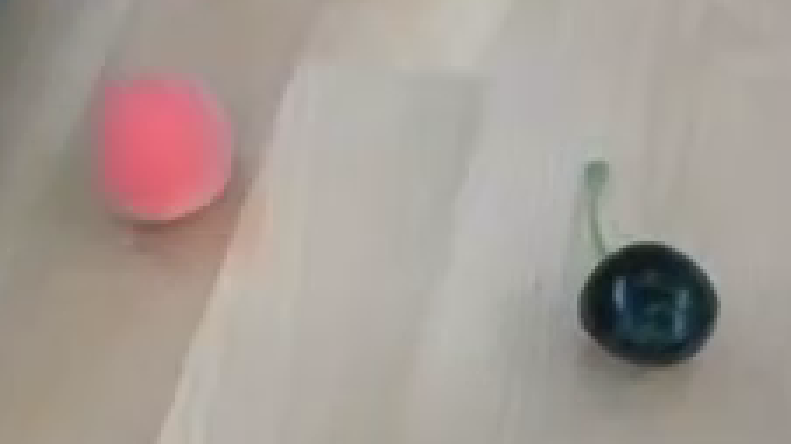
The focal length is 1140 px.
Width of the pink ball at x=162, y=127 please. In metres, please. Tell me briefly.

Approximately 0.029 meters.

What distance is the pink ball at x=162, y=127 from the camera at, in metres? Answer in a sentence.

It's roughly 0.240 meters from the lens.

